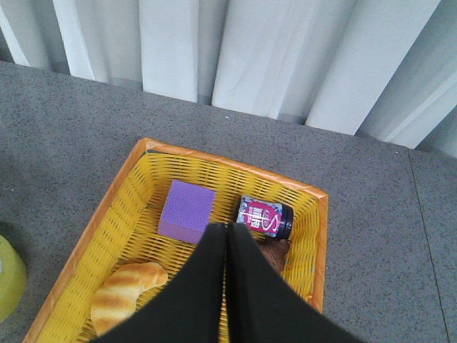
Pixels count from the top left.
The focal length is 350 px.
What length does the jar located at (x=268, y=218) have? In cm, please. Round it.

8

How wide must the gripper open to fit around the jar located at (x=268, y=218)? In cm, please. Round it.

4

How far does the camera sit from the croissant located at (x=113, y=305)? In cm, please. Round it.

39

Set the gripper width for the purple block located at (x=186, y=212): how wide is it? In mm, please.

58

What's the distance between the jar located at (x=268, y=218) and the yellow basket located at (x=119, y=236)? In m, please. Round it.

0.20

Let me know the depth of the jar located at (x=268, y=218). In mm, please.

486

